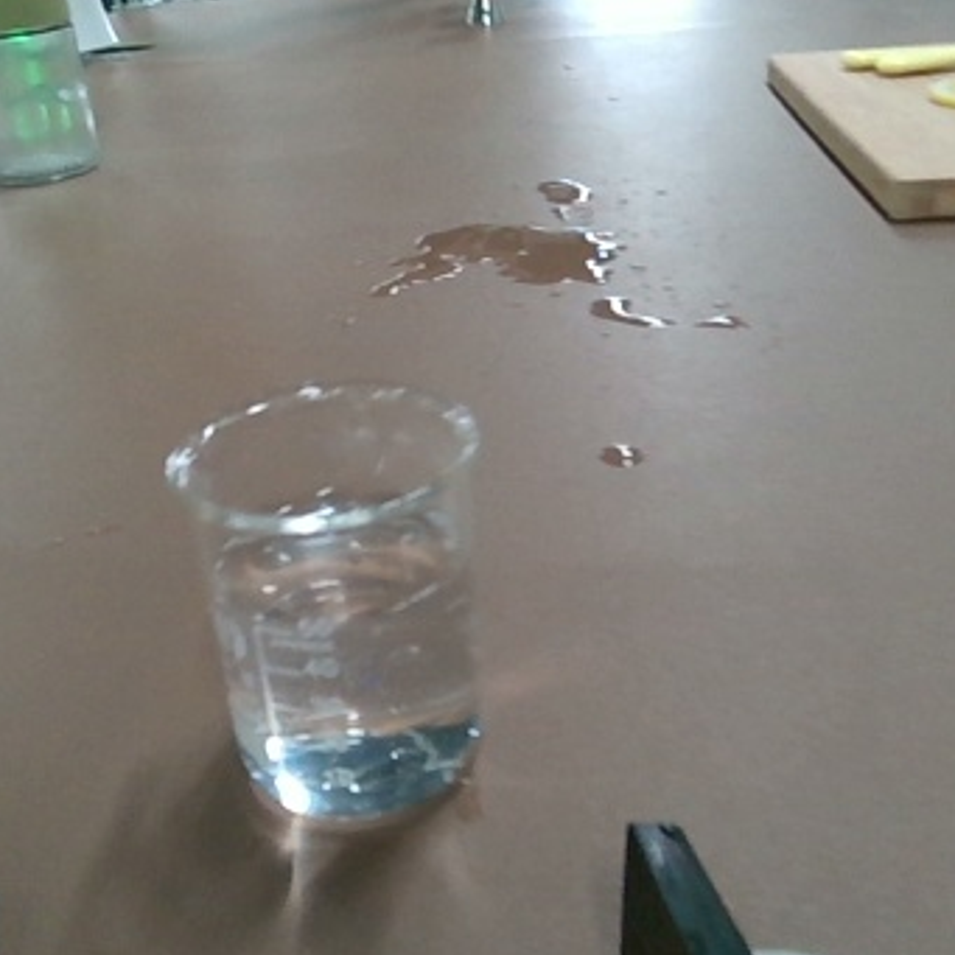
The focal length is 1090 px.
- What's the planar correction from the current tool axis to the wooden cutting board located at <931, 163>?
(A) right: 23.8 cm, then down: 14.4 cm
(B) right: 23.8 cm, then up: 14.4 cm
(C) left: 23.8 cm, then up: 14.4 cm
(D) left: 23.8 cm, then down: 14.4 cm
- B
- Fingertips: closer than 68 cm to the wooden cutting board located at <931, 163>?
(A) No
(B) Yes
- B
